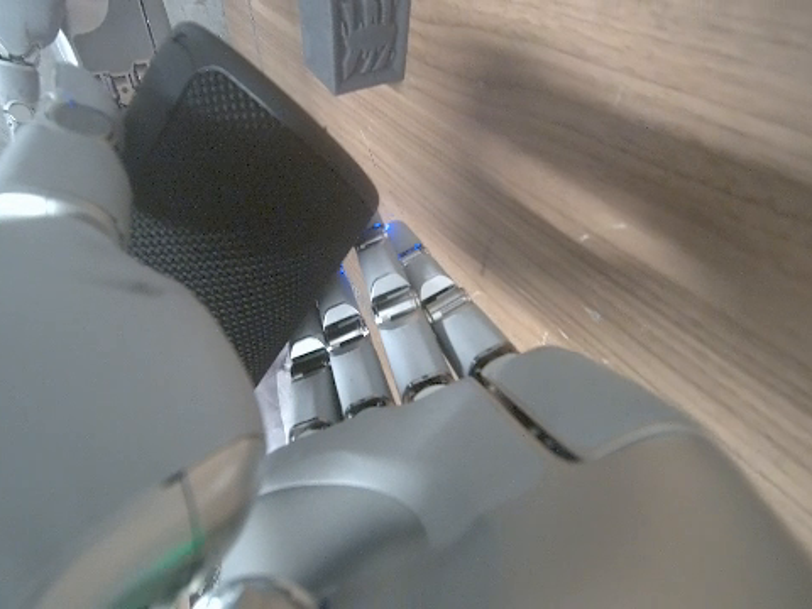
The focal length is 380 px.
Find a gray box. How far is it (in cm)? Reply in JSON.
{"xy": [354, 39], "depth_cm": 23.4}
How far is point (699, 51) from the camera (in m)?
0.120
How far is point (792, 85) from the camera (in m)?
0.105
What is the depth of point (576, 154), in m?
0.168
